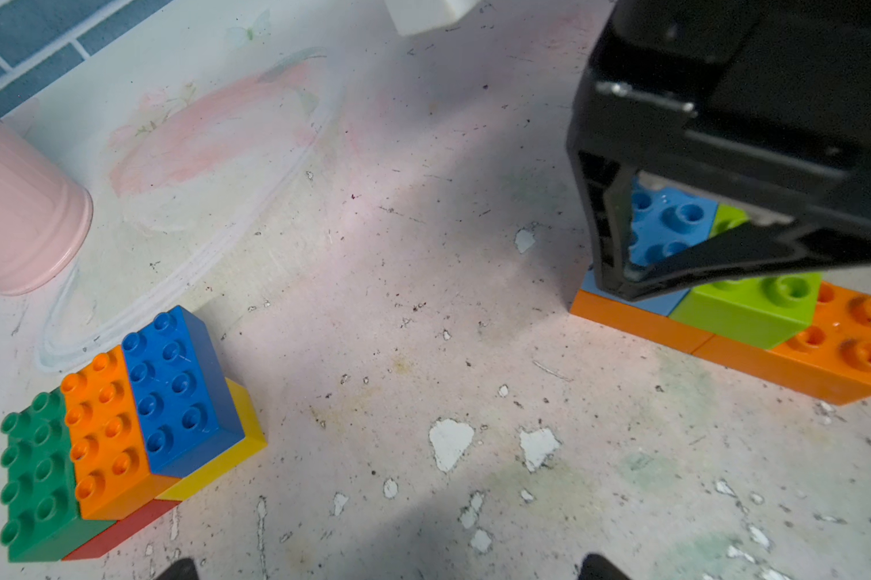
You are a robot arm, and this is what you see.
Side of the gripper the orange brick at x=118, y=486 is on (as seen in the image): left
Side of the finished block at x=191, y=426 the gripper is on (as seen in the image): right
